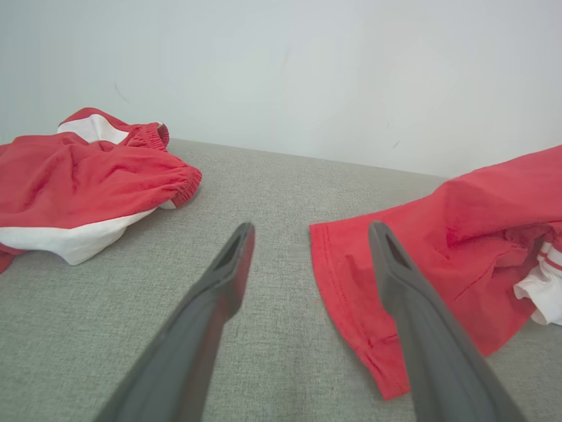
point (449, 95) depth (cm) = 56.2
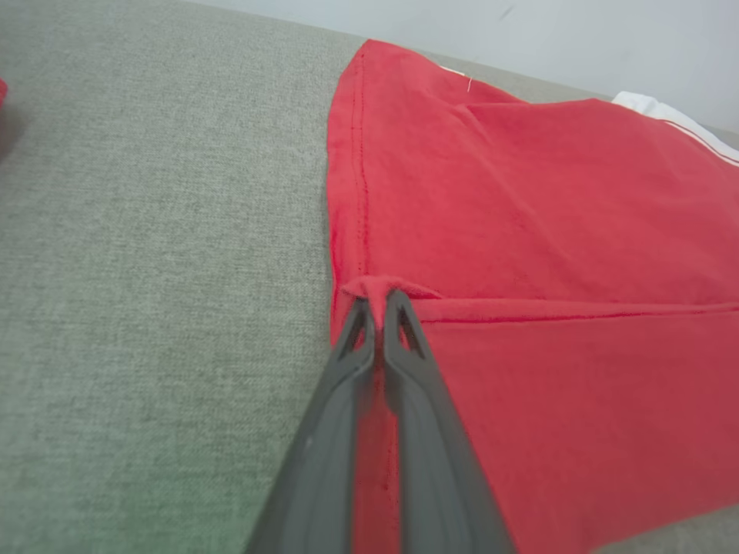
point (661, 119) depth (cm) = 29.6
